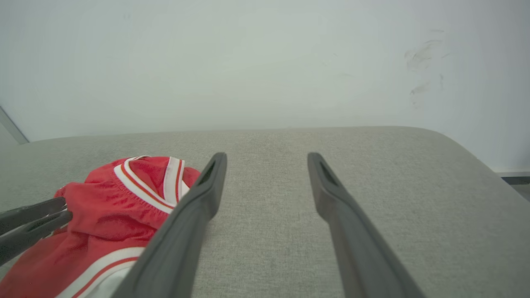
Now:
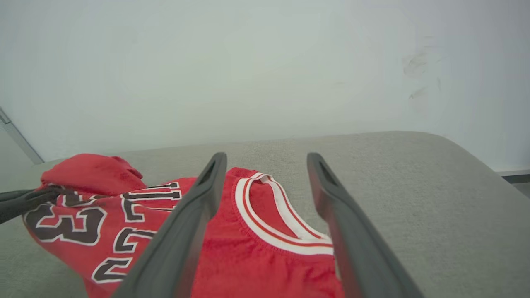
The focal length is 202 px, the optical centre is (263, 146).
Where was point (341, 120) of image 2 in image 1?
[340, 113]
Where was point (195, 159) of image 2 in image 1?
[187, 145]
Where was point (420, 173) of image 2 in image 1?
[420, 169]
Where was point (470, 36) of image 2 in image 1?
[477, 33]
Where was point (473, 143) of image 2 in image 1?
[469, 143]
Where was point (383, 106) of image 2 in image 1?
[383, 100]
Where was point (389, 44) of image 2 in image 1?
[394, 35]
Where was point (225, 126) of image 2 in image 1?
[220, 114]
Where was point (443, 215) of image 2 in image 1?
[443, 214]
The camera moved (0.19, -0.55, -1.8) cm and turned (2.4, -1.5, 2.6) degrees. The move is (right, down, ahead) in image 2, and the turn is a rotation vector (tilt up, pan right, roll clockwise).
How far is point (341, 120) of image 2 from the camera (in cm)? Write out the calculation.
In image 1: (340, 113)
Lens distortion: small
With the camera's turn undone = (340, 113) rotated by (-2.4, 1.5, -2.6) degrees = (344, 118)
Disparity in x = 344 - 341 = 3 px, too small to triangulate
Depth ≈ 60.6 cm
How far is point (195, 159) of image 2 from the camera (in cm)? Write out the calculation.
In image 1: (187, 145)
Lens distortion: small
With the camera's turn undone = (187, 145) rotated by (-2.4, 1.5, -2.6) degrees = (193, 157)
Disparity in x = 193 - 195 = -2 px, too small to triangulate
Depth ≈ 42.8 cm
